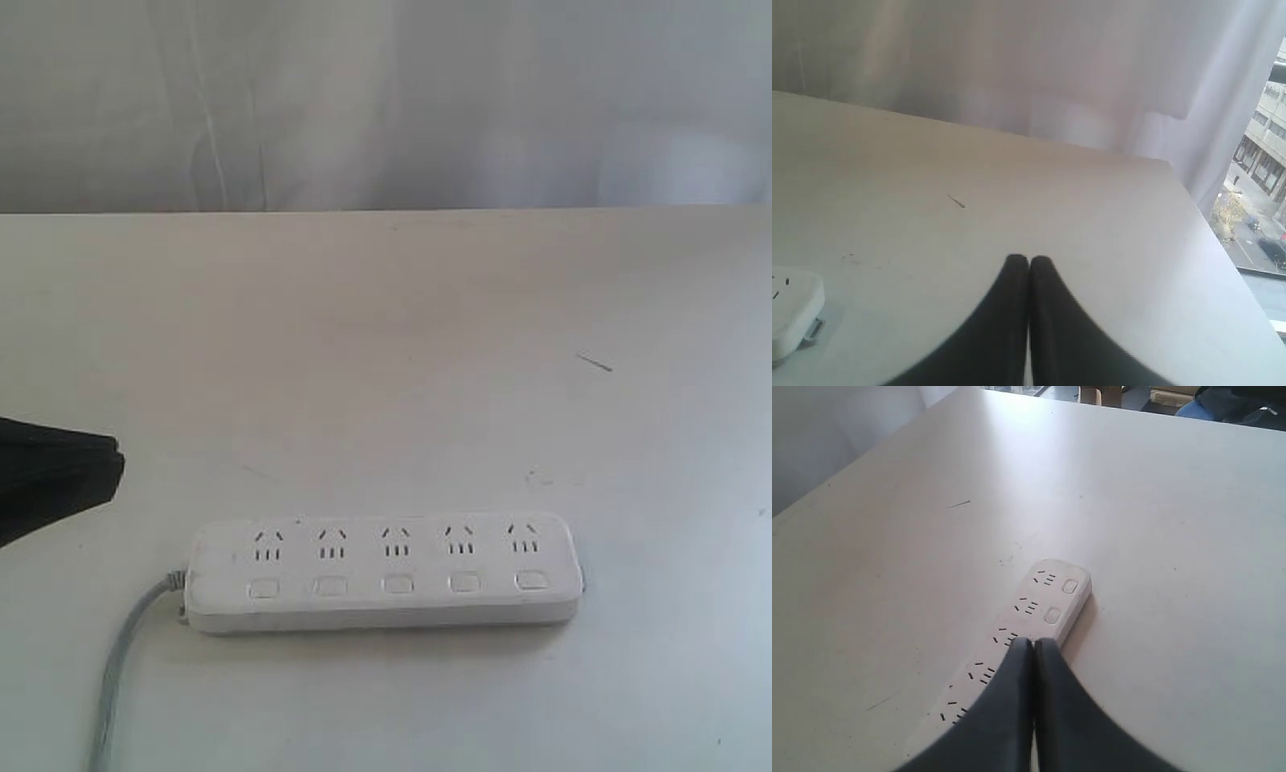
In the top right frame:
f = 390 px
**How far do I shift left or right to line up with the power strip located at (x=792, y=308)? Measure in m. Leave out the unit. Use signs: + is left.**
+0.160

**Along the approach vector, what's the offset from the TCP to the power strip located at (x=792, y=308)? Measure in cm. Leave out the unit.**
12.6

